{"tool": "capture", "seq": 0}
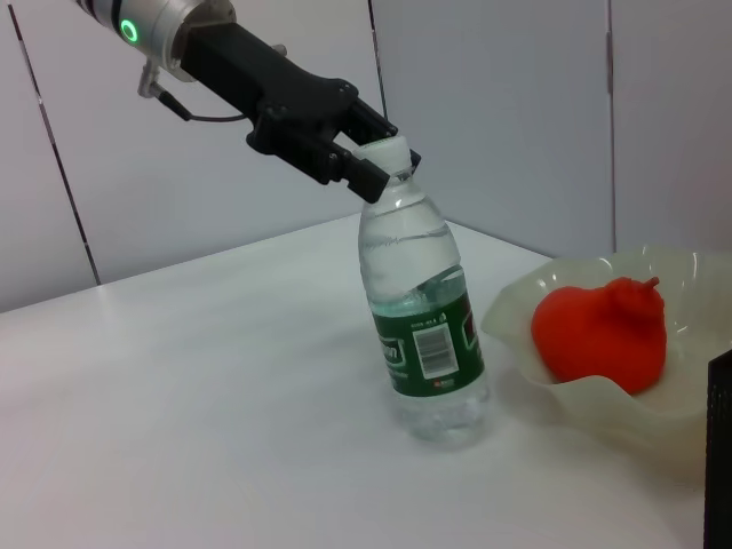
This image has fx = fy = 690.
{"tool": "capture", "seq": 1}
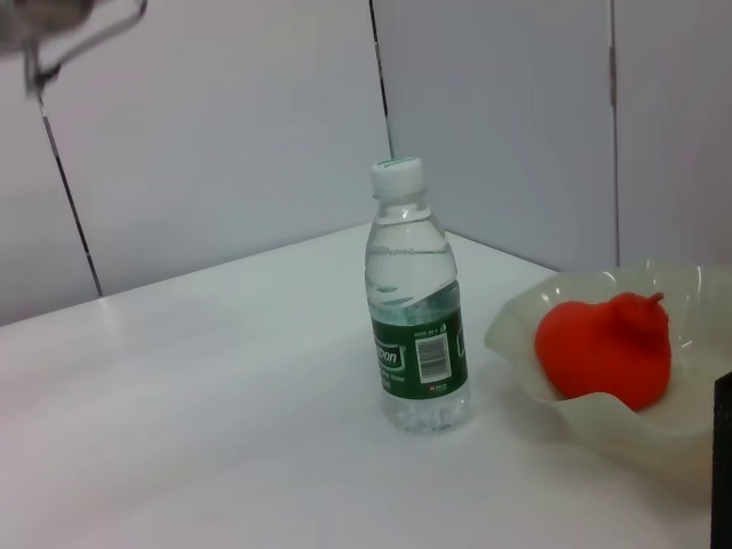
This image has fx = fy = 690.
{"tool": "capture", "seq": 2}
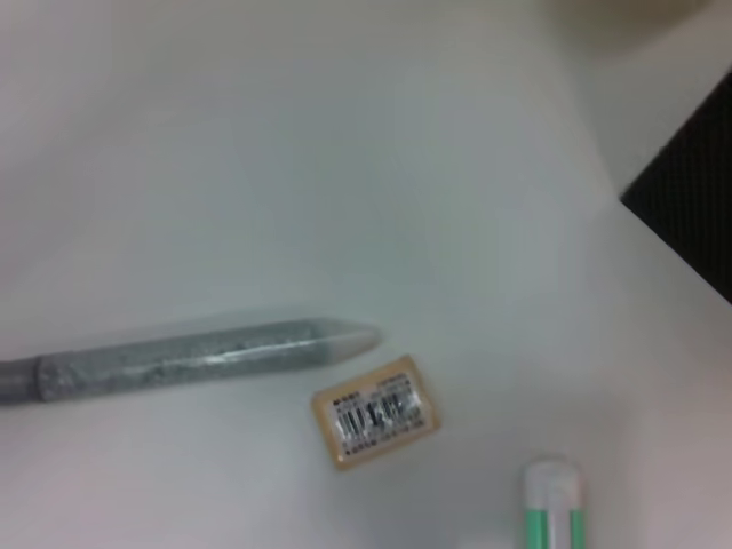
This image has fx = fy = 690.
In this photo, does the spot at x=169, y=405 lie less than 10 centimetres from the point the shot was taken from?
No.
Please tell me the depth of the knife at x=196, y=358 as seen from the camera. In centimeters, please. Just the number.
20.0
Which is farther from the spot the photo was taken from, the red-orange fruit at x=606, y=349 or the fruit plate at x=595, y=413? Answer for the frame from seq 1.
red-orange fruit
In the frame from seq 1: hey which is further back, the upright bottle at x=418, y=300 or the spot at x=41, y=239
spot at x=41, y=239
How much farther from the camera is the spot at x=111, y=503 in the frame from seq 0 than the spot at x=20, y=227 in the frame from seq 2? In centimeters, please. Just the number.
20.6
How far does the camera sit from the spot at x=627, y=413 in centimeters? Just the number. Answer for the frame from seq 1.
35.7
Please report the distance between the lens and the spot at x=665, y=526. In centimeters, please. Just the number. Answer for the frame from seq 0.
34.8
